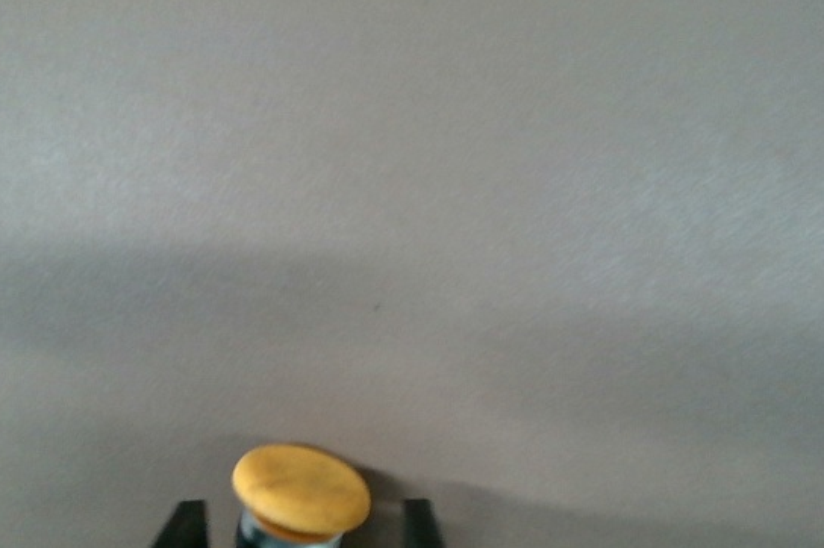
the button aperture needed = 3.7 cm
